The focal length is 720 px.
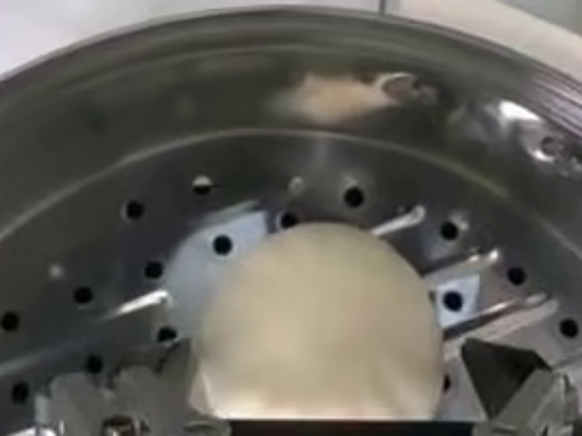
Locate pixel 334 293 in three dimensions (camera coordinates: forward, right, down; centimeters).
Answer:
(20.8, 1.3, 2.1)

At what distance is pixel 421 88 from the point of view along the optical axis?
0.712ft

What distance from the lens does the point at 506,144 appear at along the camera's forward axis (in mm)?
223

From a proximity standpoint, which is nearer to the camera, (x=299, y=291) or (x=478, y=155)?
(x=299, y=291)

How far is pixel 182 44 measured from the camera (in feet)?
0.657

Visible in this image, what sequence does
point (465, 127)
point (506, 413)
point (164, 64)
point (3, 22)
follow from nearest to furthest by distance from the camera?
point (506, 413), point (164, 64), point (465, 127), point (3, 22)

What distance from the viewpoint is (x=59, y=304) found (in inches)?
9.48

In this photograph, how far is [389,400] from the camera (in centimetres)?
21.8

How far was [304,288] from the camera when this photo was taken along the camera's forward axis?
8.21 inches

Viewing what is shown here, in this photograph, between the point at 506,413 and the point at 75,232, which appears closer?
the point at 506,413

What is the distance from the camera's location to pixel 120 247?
246 millimetres

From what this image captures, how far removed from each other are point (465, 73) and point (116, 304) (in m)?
0.134

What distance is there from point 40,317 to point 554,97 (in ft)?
0.574

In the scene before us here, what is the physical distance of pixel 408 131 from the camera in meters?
0.235

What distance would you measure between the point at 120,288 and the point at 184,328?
0.025 meters

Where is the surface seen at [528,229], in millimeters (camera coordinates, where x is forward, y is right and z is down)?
(241, 79, 4)

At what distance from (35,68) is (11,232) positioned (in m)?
0.065

